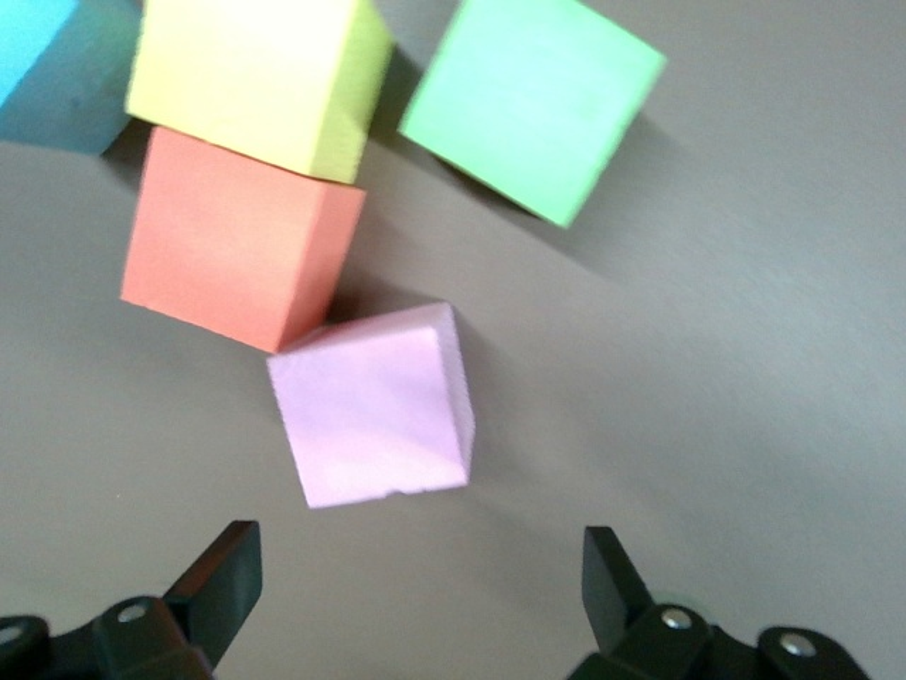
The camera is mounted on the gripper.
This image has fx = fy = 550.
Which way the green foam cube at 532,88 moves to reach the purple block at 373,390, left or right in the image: left.
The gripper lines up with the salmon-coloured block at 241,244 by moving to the left.
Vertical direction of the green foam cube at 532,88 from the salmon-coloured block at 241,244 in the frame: up
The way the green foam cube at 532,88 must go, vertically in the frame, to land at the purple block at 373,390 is down.
